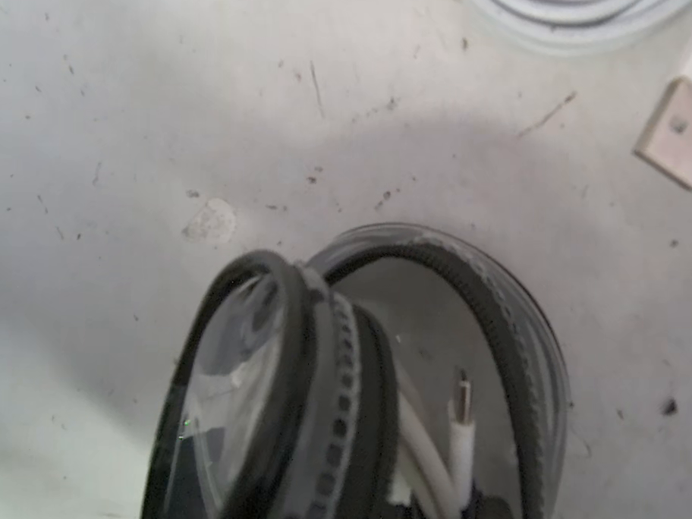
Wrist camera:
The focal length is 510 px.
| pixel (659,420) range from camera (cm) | 9.1 |
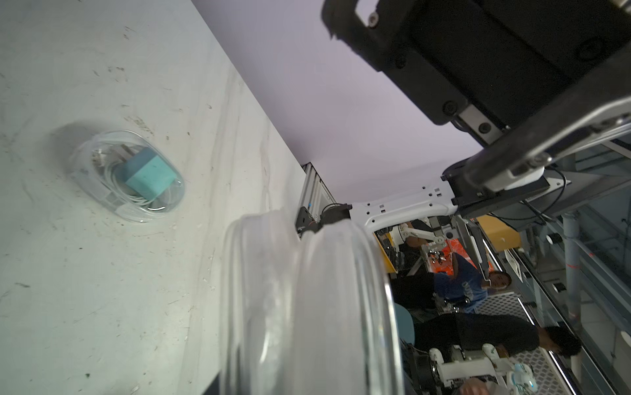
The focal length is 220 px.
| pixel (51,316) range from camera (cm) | 18.4 |
